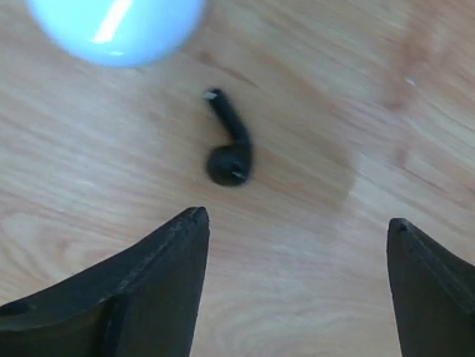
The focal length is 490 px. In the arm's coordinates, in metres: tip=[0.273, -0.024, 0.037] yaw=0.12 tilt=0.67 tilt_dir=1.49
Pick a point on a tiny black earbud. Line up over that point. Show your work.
Tiny black earbud: pixel (229, 164)
Spot straight below the gripper: (283, 201)
Offset right in the image ≈ -0.019 m
Offset up in the image ≈ 0.015 m
Image right, in the arm's axes = (cos(yaw), sin(yaw)) = (cos(0.12), sin(0.12)) = (0.993, 0.120)
Image up, in the arm's axes = (-sin(yaw), cos(yaw)) = (-0.120, 0.993)
Move = offset right × image right + offset up × image up = -0.019 × (0.993, 0.120) + 0.015 × (-0.120, 0.993) = (-0.021, 0.013) m
Goal = tip + move = (0.273, -0.024) + (-0.021, 0.013) = (0.252, -0.011) m
Length of the move = √((-0.021)² + 0.013²) = 0.025 m
Lined up already (within 0.02 m)? 0.025 ≥ 0.02, so no
